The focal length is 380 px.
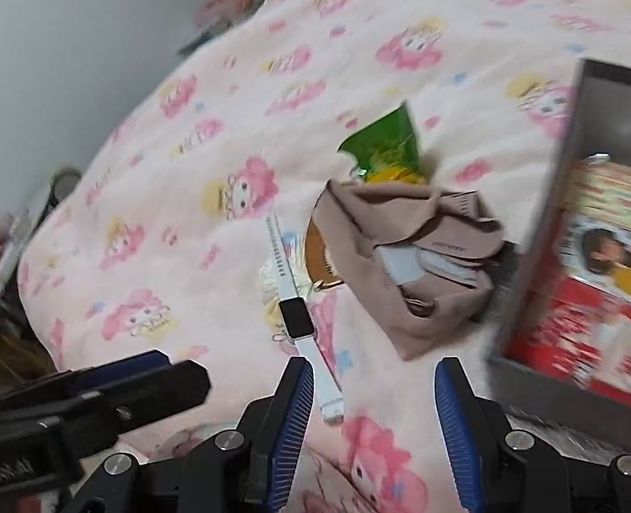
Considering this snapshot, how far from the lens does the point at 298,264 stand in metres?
0.321

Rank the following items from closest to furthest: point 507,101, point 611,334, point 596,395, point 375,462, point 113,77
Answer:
1. point 596,395
2. point 611,334
3. point 375,462
4. point 507,101
5. point 113,77

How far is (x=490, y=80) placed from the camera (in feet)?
1.069

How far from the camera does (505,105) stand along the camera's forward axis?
30.4cm

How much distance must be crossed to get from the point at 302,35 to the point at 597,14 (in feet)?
1.510

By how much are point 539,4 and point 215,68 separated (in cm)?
51.3

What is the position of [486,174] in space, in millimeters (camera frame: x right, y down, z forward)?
(138, -68, 282)

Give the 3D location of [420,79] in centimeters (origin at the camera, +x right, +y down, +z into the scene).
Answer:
(11.1, -19.6, 37.6)

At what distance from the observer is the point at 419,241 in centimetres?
24.5

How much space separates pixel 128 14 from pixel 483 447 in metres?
2.069

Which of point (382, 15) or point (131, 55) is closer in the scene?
point (382, 15)

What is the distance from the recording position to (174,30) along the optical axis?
1609mm

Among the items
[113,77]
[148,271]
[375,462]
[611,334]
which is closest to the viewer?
[611,334]

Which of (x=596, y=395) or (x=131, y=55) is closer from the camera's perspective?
(x=596, y=395)

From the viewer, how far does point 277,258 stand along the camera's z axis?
1.105ft

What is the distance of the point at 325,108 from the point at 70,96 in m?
1.629

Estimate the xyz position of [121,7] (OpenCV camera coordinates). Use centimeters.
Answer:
(-100.2, -118.9, 138.1)

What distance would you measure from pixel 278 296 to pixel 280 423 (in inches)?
9.03

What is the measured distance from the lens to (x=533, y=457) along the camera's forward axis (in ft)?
0.204

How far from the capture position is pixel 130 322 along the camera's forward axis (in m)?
0.374

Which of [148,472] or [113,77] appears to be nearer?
[148,472]

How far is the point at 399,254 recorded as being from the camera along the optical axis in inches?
9.60

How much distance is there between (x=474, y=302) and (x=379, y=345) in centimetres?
7.2
